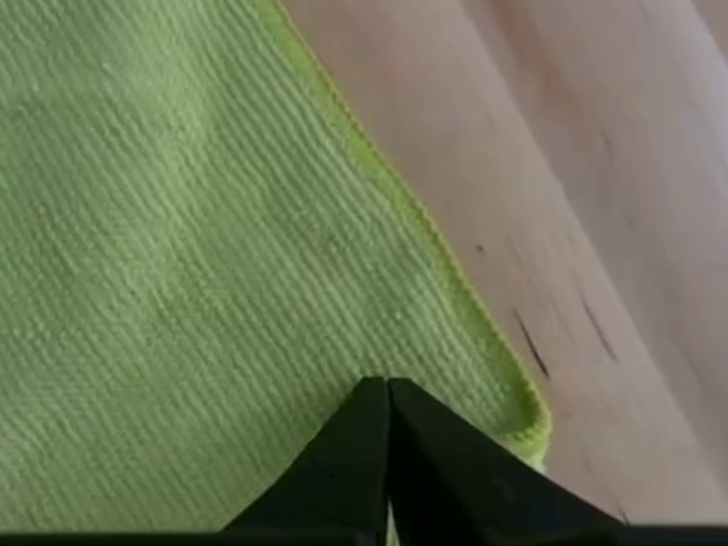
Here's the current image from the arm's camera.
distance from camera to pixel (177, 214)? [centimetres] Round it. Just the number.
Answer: 11
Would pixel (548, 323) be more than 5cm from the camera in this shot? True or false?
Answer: True.
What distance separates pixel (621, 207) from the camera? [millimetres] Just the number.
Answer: 122
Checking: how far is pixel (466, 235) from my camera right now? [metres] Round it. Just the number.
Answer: 0.12
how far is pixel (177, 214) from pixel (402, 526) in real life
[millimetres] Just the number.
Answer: 64
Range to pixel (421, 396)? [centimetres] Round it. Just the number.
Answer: 10
